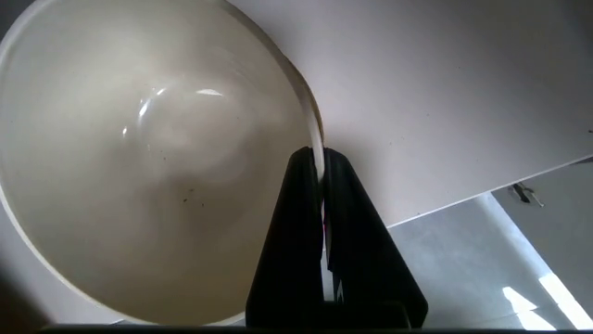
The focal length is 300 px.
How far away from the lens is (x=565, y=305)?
0.47 meters

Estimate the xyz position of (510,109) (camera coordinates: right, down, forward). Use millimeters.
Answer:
(109, -29, 152)

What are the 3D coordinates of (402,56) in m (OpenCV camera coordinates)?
(0.061, -0.062, 0.171)

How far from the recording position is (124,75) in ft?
0.51

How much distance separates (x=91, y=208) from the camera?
0.15m

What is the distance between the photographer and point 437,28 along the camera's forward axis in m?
0.17

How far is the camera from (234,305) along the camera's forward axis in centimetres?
13.5

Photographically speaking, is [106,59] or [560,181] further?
[560,181]

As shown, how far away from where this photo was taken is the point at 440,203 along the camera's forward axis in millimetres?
162

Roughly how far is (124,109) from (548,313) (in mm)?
632

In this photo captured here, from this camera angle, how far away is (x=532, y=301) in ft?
1.57

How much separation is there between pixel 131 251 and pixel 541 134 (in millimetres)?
215

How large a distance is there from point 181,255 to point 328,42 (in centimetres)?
15.0

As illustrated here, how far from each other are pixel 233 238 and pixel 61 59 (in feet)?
0.39

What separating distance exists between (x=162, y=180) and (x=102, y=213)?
1.37 inches

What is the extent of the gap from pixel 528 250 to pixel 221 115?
54.9cm

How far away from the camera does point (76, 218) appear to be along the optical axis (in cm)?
14.9

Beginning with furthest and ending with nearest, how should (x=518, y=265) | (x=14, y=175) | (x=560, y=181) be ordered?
(x=518, y=265) → (x=560, y=181) → (x=14, y=175)

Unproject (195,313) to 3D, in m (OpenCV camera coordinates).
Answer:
(-0.045, 0.066, 0.137)

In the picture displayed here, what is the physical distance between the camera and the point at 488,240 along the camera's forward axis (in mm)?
505

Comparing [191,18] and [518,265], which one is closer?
[191,18]

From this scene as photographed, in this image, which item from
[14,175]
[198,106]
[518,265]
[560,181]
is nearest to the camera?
[14,175]
